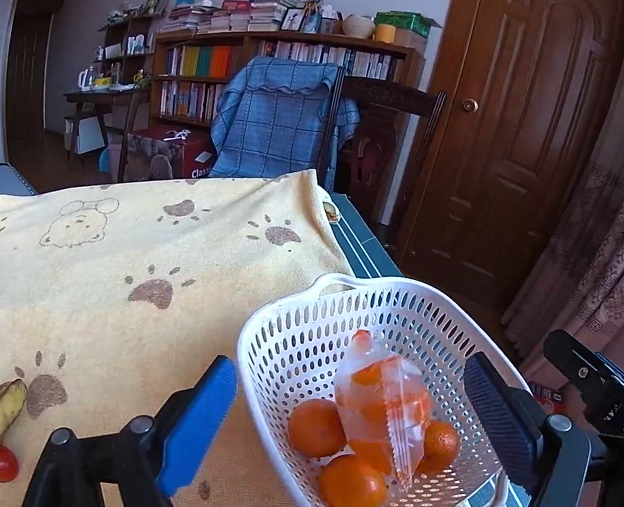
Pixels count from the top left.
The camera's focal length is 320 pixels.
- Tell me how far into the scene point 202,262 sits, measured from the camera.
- Approximately 32 centimetres.
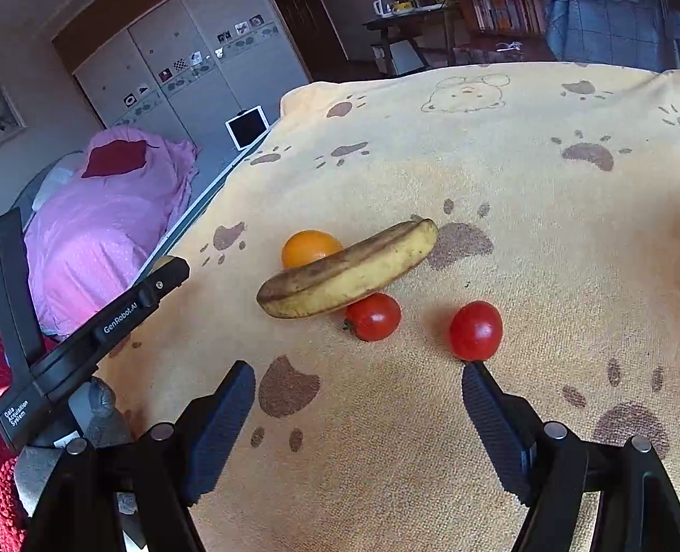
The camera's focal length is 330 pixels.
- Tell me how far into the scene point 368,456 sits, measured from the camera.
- Approximately 14 centimetres.
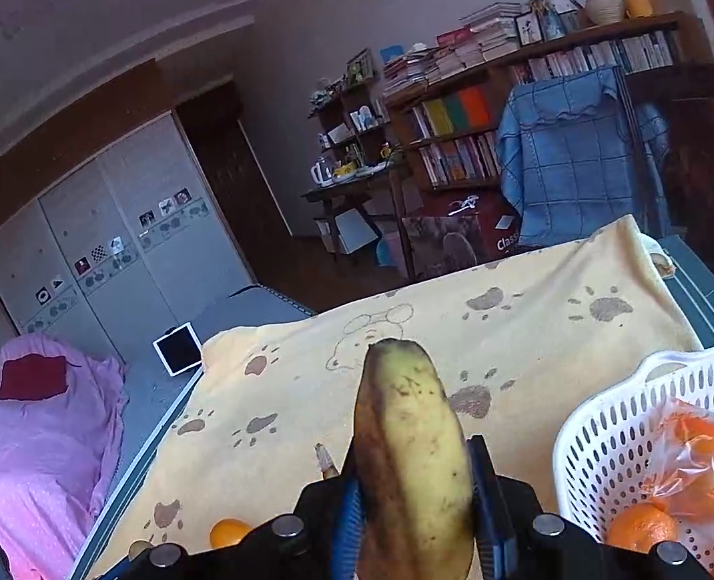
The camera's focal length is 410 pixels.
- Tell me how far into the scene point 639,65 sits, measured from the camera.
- Approximately 92 centimetres.
